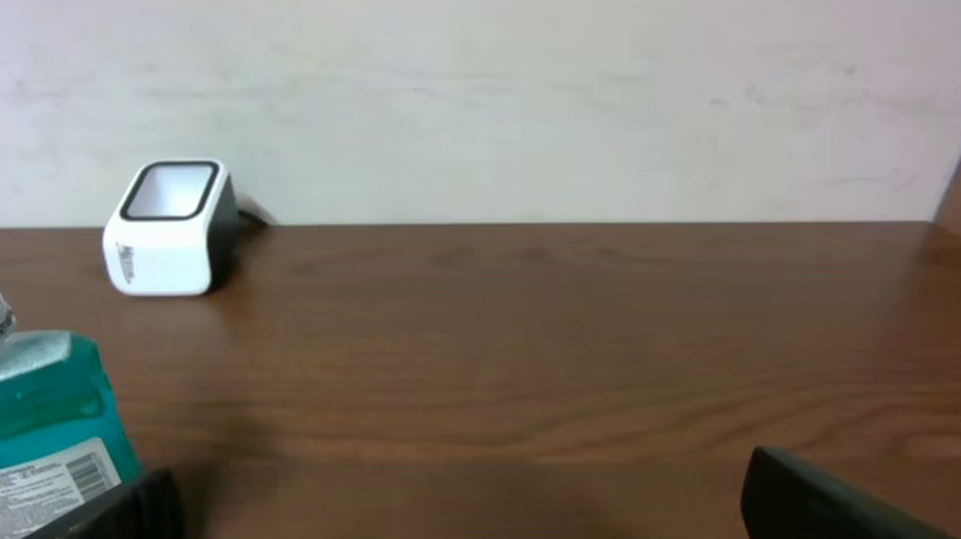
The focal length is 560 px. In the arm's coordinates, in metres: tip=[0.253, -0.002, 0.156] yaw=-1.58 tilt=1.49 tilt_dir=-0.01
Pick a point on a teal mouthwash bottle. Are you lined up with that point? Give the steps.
Teal mouthwash bottle: pixel (17, 445)
Spot straight below the gripper: below the picture
Offset right in the picture: about -0.148 m
Offset up in the picture: about 0.073 m
Picture right, in the arm's axes = (cos(yaw), sin(yaw)) = (cos(-1.58), sin(-1.58)) = (-0.009, -1.000)
Picture up, in the arm's axes = (-sin(yaw), cos(yaw)) = (1.000, -0.009)
Move = offset right * picture right + offset up * picture up = -0.148 * (-0.009, -1.000) + 0.073 * (1.000, -0.009) = (0.074, 0.147) m
Target = tip + move = (0.253, -0.002) + (0.074, 0.147) = (0.327, 0.145) m
Length of the move = sqrt(0.074^2 + 0.147^2) = 0.165 m
Lined up (within 0.02 m)? 0.165 >= 0.02, so no
